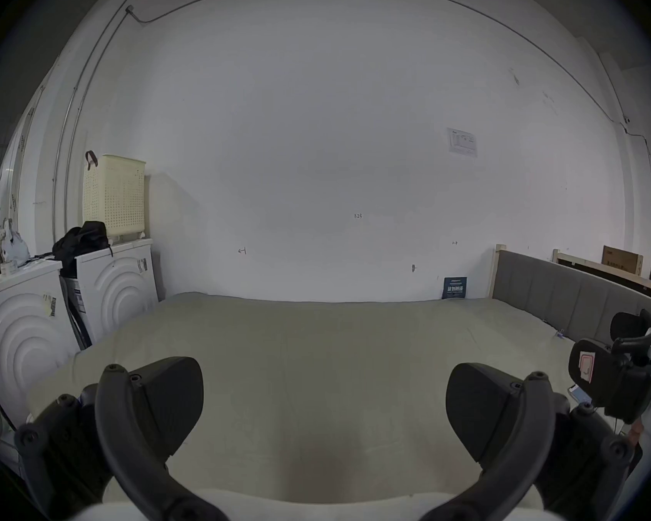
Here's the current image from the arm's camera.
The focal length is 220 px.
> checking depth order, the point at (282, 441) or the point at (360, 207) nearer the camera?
the point at (282, 441)
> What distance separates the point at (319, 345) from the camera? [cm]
72.4 centimetres
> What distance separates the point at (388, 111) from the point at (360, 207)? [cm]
59.8 centimetres
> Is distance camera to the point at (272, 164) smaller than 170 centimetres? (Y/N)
Y
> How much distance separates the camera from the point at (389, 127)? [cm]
103.4 centimetres
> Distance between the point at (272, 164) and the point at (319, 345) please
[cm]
92.0 centimetres
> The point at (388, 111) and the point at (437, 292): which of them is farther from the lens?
the point at (437, 292)
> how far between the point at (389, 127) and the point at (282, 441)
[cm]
138.5 centimetres
